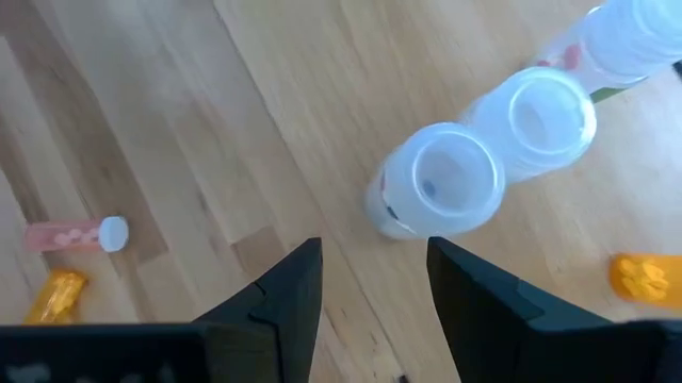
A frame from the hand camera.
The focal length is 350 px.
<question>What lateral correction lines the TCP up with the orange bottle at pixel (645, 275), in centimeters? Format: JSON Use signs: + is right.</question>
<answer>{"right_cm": 11.8}</answer>
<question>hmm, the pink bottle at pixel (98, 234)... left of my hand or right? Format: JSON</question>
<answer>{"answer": "left"}</answer>
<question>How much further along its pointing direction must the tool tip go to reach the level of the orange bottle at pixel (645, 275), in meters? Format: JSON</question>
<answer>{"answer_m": 0.030}</answer>
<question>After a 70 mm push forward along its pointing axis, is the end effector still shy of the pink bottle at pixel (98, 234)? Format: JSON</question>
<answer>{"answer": true}</answer>
